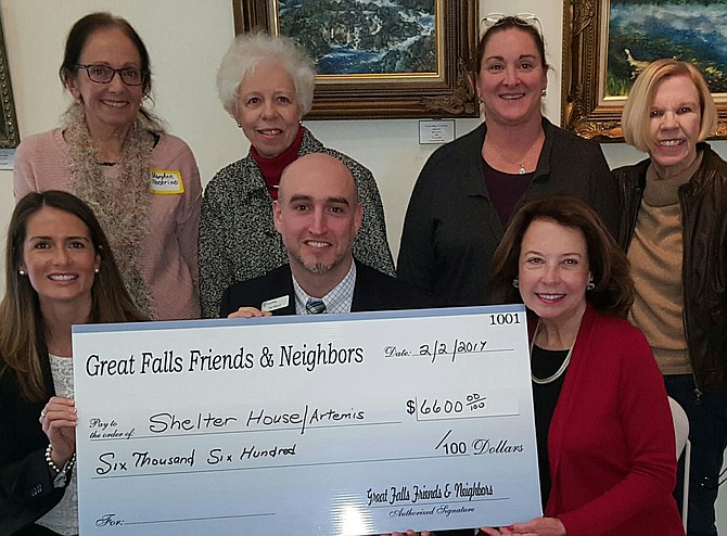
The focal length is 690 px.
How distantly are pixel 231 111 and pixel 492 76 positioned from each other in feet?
3.08

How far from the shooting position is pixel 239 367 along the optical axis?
5.47 feet

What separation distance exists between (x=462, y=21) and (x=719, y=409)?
1942 millimetres

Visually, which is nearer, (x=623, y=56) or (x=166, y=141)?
(x=166, y=141)

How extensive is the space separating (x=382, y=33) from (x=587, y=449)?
7.07 feet

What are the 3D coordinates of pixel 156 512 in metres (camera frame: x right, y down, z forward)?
(-0.49, 0.58, 1.63)

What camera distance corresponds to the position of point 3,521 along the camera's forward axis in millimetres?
1813

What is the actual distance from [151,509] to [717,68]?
9.89ft

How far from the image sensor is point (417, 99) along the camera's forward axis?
3.18m

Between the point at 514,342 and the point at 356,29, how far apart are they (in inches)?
77.3

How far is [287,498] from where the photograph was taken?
165cm

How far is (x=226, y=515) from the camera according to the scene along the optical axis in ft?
5.37

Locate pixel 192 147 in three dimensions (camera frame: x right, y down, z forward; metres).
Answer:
(-0.83, -0.59, 3.35)

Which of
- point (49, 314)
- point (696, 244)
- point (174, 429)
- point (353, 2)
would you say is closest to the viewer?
point (174, 429)

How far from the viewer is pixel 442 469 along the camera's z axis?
1.67 m

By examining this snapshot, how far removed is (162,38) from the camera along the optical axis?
10.6 ft

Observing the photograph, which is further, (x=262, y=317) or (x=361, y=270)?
(x=361, y=270)

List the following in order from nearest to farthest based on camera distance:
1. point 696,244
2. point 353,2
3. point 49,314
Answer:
point 49,314
point 696,244
point 353,2

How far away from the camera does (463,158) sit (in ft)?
7.93

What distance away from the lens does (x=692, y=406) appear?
2.54 m

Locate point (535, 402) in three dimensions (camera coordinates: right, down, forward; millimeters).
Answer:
(449, 350, 1793)

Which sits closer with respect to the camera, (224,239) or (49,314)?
(49,314)

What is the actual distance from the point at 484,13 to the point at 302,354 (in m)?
2.17
